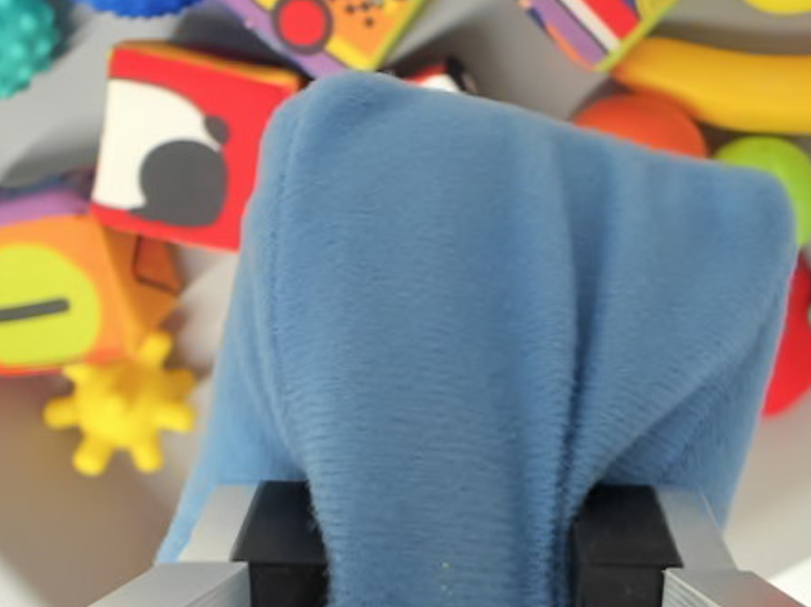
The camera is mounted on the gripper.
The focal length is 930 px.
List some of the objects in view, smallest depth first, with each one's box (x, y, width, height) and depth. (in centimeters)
1. soft toy block: [92, 42, 210, 208]; 39.8 cm
2. orange ball: [574, 92, 134, 66]; 42.2 cm
3. yellow gear-shaped toy: [44, 331, 151, 145]; 46.9 cm

